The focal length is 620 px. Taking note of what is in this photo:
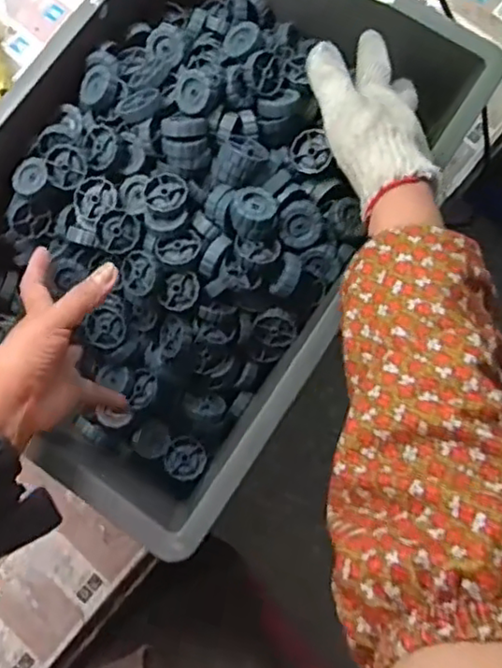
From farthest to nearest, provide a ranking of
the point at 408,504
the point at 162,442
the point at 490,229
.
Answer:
the point at 490,229 > the point at 162,442 > the point at 408,504

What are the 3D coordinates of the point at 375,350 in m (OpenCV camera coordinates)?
(0.074, 0.009, 0.386)

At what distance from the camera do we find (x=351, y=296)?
41.2 cm

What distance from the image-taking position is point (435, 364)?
35.6cm

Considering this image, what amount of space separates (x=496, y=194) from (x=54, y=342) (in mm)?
1066

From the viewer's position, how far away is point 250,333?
0.573 metres

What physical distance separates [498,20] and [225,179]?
448 millimetres

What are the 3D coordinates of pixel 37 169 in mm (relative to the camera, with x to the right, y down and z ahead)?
(-199, -154, 554)

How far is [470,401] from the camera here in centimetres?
34.1

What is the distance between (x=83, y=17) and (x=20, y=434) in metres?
0.377

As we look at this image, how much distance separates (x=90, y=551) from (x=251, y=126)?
44.7 centimetres

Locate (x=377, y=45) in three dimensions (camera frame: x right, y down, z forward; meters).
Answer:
(0.109, -0.252, 0.530)

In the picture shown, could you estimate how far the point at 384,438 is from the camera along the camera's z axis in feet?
1.161

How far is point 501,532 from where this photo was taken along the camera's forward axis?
0.291 metres

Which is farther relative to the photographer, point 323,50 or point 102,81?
point 102,81

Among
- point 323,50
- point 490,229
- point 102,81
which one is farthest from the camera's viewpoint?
point 490,229

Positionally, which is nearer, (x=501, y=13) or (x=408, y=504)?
(x=408, y=504)

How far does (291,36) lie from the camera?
624 millimetres

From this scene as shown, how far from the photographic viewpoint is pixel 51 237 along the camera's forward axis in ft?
1.907

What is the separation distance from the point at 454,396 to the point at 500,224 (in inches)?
41.12

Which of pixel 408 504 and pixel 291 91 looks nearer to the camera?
pixel 408 504

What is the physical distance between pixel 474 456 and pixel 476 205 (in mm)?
1053

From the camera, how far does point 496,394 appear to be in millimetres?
346
